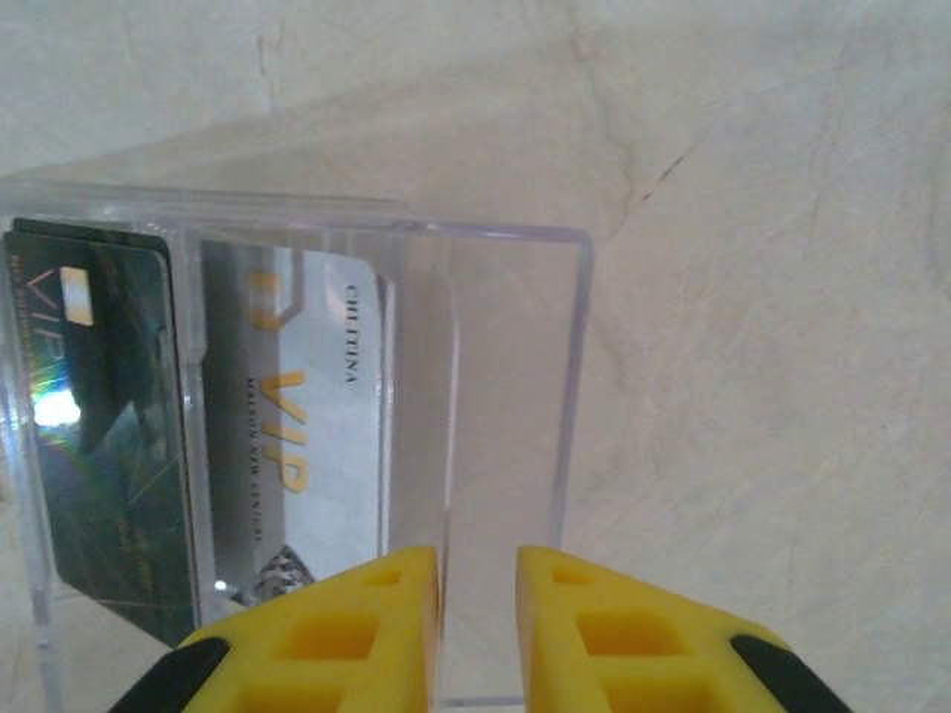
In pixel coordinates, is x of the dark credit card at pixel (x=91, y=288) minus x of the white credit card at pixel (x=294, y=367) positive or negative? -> negative
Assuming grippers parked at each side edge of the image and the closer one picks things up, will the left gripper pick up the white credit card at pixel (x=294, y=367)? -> yes
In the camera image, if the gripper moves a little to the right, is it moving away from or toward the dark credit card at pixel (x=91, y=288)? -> away from
